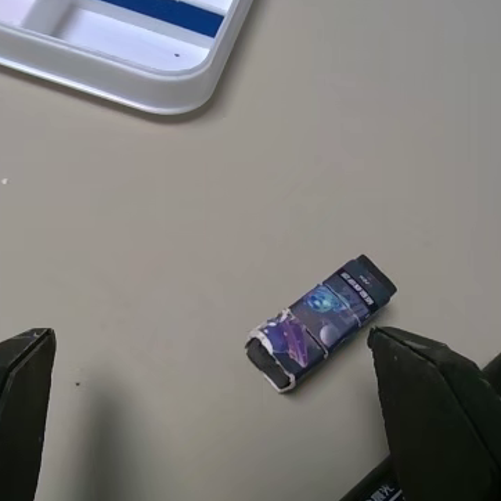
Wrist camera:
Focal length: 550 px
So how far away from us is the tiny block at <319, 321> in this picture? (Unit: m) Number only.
0.147
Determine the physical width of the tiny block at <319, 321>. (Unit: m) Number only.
0.016
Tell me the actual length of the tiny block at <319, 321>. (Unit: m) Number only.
0.045
